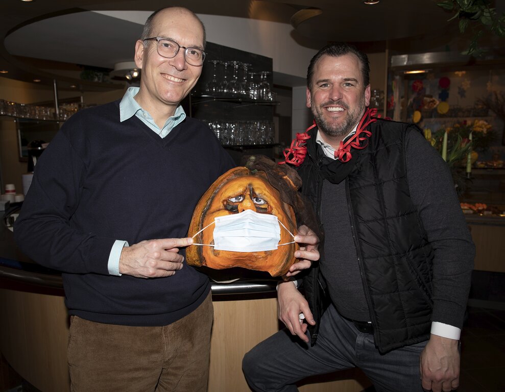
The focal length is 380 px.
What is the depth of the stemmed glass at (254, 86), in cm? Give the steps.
Edge pixels: (254, 72), (251, 99)
Physical size ≈ 33.1 cm
Apparent size = √((254 − 251)² + (99 − 72)²) = 27 px
Depth = focal length × physical size / apparent size = 380 × 33.1 / 27 = 465.9 cm
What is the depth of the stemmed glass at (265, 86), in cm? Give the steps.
Edge pixels: (265, 71), (265, 101)
Physical size ≈ 37.1 cm
Apparent size = 101 − 71 = 30 px
Depth = focal length × physical size / apparent size = 380 × 37.1 / 30 = 469.9 cm
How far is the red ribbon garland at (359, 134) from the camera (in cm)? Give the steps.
Edge pixels: (377, 110), (338, 160)
Physical size ≈ 29.6 cm
Apparent size = √((377 − 338)² + (160 − 110)²) = 63 px
Depth = focal length × physical size / apparent size = 380 × 29.6 / 63 = 178.5 cm
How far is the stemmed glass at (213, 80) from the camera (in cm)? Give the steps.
Edge pixels: (213, 60), (211, 95)
Physical size ≈ 37.7 cm
Apparent size = √((213 − 211)² + (95 − 60)²) = 35 px
Depth = focal length × physical size / apparent size = 380 × 37.7 / 35 = 409.3 cm
